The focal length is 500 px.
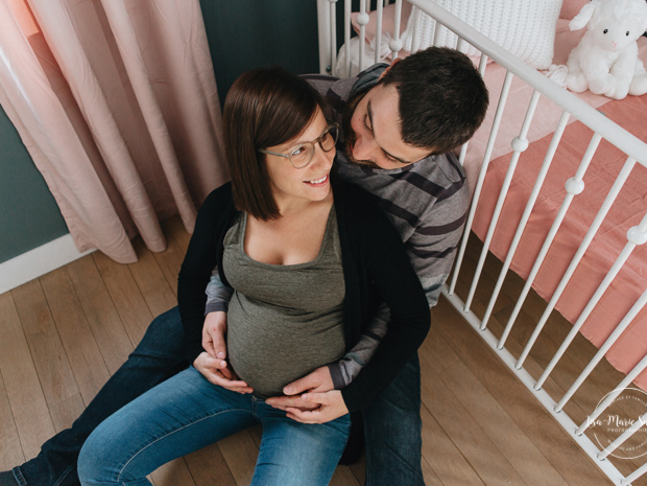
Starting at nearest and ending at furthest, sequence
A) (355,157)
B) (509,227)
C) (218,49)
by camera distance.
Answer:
(355,157), (509,227), (218,49)

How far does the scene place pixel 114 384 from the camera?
1.33 meters

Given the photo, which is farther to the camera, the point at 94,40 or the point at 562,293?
the point at 94,40

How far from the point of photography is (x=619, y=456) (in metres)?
1.32

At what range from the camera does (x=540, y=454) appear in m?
1.37

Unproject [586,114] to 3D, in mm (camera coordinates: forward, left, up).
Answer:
(842, -448, 218)

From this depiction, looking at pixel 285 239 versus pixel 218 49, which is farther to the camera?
pixel 218 49

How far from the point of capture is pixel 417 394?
127 centimetres

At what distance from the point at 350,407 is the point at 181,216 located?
1.16m

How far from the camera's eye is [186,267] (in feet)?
4.13

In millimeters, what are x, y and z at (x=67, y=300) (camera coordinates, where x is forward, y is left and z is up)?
(1766, 894, -200)

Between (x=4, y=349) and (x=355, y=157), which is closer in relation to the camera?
(x=355, y=157)

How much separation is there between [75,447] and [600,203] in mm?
1373

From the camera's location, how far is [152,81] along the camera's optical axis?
162 cm

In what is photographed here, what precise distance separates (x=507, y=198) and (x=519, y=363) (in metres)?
0.49

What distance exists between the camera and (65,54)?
4.26 feet

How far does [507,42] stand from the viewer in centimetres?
137

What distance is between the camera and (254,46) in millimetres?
1788

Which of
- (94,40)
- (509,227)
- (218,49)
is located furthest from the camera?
(218,49)

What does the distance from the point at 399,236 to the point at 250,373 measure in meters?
0.45

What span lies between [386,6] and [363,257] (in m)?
1.02

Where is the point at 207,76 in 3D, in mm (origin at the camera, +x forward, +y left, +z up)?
(1564, 361, 516)

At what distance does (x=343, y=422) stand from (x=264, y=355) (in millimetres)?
240
